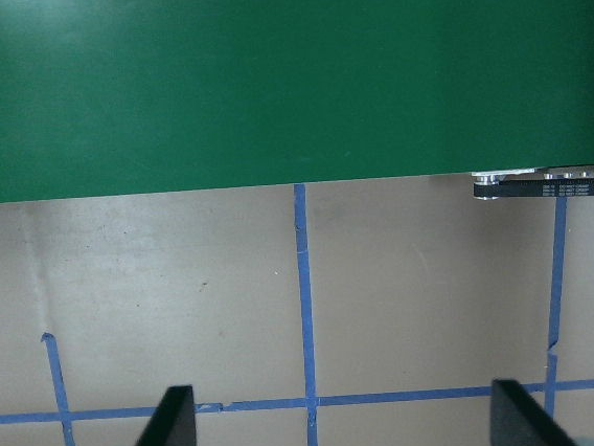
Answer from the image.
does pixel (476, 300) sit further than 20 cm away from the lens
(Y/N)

Y.

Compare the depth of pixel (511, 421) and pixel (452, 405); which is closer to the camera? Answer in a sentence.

It's pixel (511, 421).

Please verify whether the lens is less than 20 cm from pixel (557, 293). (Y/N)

N.

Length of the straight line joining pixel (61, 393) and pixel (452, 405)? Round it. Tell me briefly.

Somewhere around 39 cm.

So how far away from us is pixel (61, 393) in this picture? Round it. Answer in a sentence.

I'd say 48 cm.

